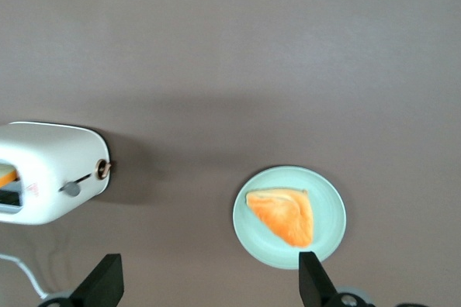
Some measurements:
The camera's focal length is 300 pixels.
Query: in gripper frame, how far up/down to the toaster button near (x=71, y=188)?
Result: down 1.8 inches
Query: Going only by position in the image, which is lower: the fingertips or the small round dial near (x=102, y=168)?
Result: the fingertips
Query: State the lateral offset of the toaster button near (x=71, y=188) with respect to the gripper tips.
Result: left 9.1 inches
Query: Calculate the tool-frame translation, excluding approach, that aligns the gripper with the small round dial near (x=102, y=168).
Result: left 9.0 inches, down 1.4 inches
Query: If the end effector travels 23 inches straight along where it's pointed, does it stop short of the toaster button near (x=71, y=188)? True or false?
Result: false
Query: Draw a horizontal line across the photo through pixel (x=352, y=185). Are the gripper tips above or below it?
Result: below
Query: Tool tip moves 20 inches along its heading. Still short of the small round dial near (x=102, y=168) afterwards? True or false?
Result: false
